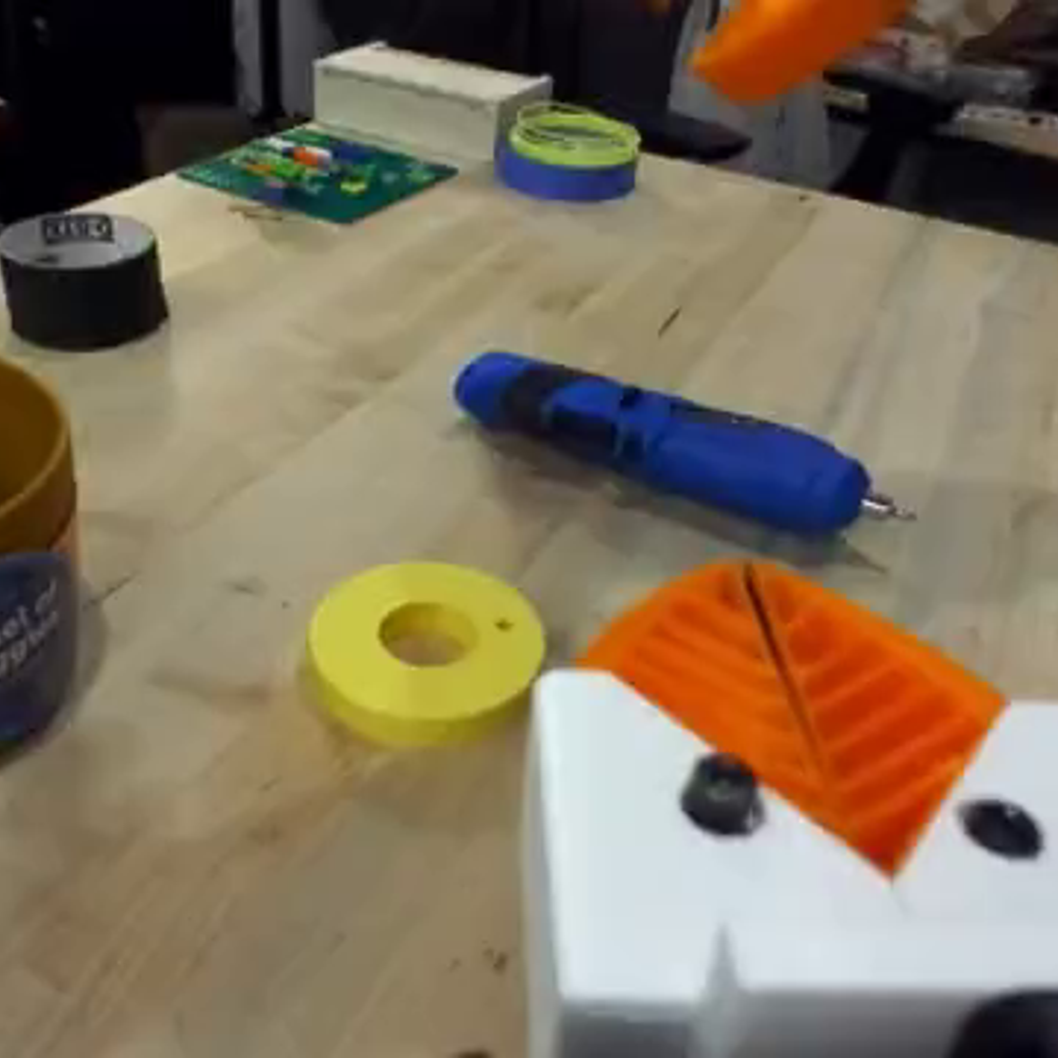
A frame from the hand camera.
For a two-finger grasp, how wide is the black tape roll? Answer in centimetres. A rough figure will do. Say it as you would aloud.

Eight centimetres

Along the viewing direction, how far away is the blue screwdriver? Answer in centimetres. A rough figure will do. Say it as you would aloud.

Forty-nine centimetres

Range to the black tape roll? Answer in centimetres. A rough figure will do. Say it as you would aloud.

Fifty-seven centimetres

